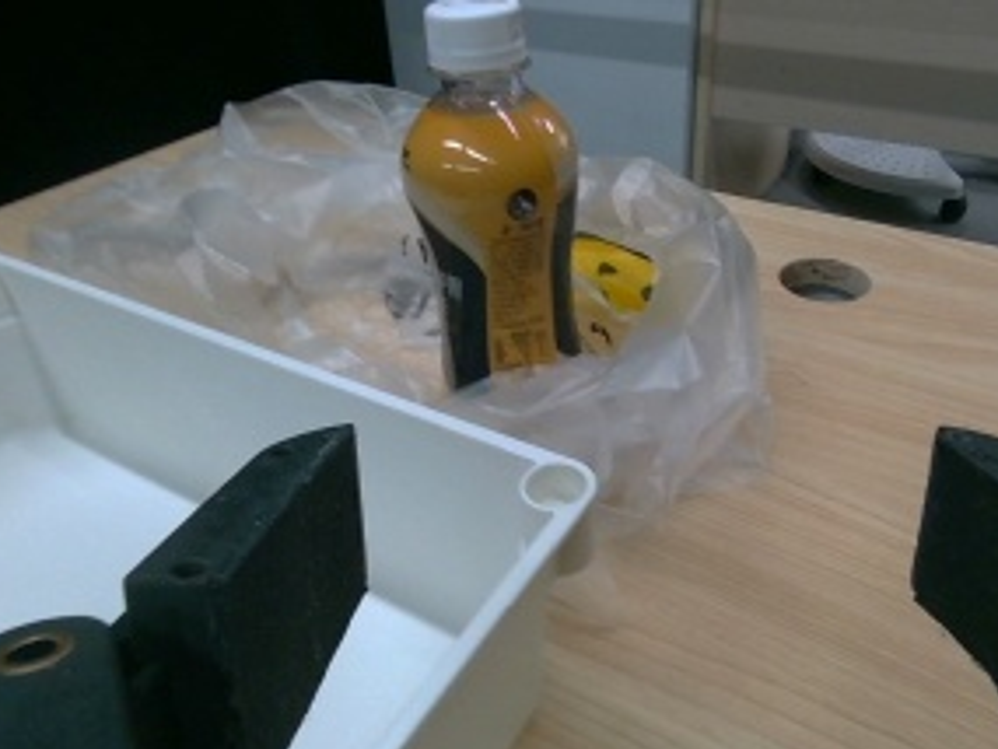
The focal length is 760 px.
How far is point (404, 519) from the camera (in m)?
0.23
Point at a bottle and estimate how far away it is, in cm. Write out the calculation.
Pixel: (488, 141)
Endpoints: (408, 195), (576, 191)
Apparent size = sqrt((576 - 408)^2 + (195 - 191)^2) = 168 px
Real size: about 5.5 cm
Distance = focal length * real size / apparent size = 760 * 5.5 / 168 = 24.9 cm
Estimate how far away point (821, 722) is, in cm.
22.3
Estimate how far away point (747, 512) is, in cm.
29.0
